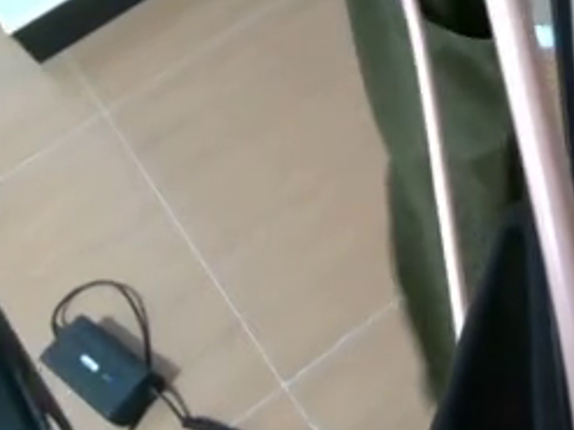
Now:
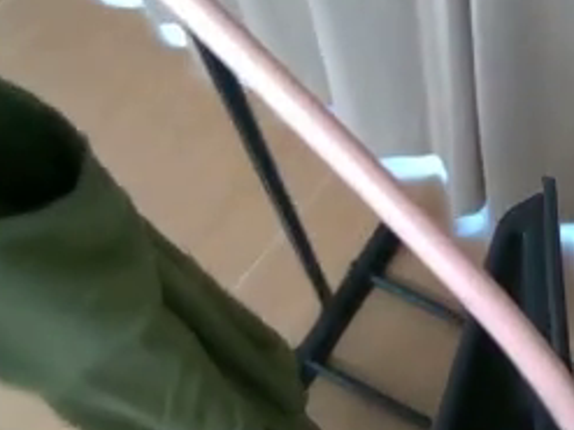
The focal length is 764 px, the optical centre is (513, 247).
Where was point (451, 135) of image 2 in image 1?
out of view
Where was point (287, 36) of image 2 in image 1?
out of view
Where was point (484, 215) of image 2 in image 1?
out of view
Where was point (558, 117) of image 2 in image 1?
out of view
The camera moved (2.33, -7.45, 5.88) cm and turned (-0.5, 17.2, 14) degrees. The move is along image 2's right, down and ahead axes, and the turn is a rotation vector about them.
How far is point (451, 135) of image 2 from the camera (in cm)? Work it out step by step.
Same point in image 1: out of view, so can't triangulate
Depth ≈ 102.8 cm
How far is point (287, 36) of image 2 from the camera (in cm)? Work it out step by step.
Same point in image 1: out of view, so can't triangulate
Depth ≈ 103.5 cm
